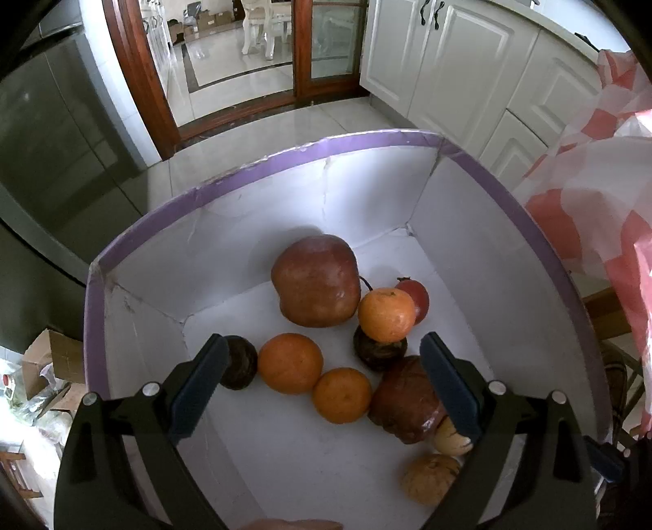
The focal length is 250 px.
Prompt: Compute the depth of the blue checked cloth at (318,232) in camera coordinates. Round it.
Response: Blue checked cloth not found.

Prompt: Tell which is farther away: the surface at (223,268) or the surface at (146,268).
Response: The surface at (223,268).

